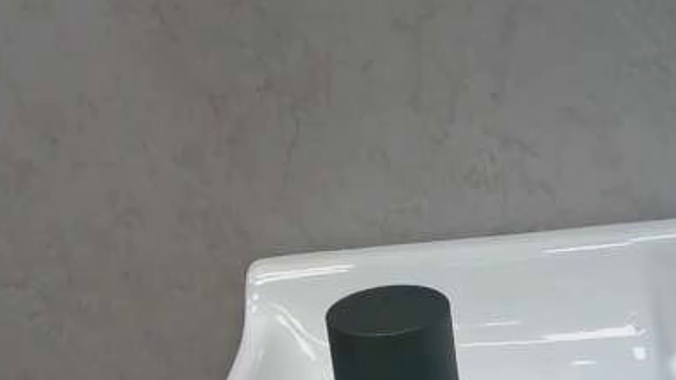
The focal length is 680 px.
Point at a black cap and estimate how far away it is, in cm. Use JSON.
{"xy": [393, 349], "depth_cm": 17.1}
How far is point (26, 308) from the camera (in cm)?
44.9
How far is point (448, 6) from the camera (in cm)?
34.0
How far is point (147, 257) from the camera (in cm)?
42.0
